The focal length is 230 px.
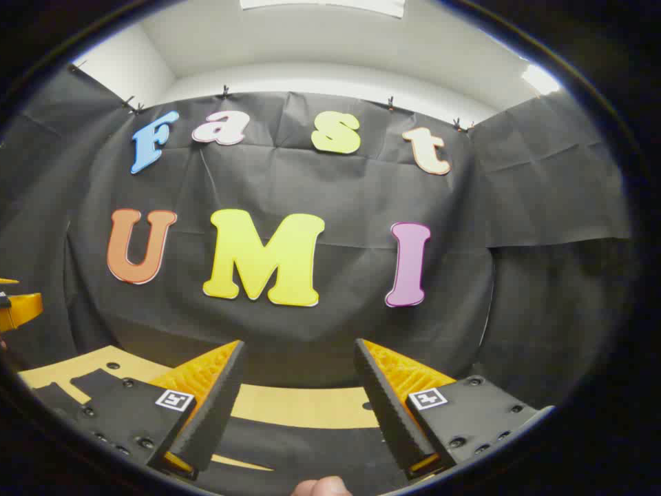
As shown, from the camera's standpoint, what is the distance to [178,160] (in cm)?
58.1

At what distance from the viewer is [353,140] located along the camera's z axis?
2.582 ft

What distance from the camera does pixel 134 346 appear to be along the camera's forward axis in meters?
0.44

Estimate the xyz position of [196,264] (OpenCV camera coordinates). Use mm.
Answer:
(-405, 55, 578)

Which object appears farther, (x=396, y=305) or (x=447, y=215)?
(x=447, y=215)

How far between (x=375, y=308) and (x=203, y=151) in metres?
0.86

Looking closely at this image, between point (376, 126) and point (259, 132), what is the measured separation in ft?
1.68

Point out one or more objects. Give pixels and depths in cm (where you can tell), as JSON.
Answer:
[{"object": "table", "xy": [299, 406], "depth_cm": 50.5}, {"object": "dark cloth", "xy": [299, 441]}]

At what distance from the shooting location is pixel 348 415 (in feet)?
1.57

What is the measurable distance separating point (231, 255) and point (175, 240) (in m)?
0.20

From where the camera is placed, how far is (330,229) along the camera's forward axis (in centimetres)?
68.4

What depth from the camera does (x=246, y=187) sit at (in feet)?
2.14

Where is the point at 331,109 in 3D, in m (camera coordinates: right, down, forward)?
(0.030, -0.698, 0.805)

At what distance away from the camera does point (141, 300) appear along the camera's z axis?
48.2 cm

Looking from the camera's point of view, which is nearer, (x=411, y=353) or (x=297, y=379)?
(x=297, y=379)

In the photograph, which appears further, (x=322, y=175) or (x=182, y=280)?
(x=322, y=175)

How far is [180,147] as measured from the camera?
0.58 metres

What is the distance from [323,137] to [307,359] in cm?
90.0
